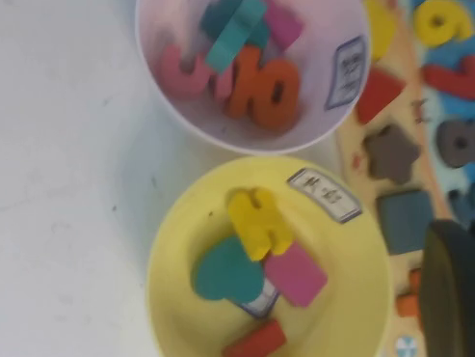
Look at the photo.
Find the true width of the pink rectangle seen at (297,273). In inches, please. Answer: Roughly 1.2 in.
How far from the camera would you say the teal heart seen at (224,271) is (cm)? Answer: Its depth is about 29.6 cm.
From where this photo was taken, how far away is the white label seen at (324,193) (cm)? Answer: Somewhere near 30.0 cm.
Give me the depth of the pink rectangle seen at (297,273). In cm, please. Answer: Estimated at 30.9 cm.
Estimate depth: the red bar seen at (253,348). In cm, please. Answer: Maybe 29.4 cm.
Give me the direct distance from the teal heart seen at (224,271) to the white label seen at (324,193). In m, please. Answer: 0.065 m
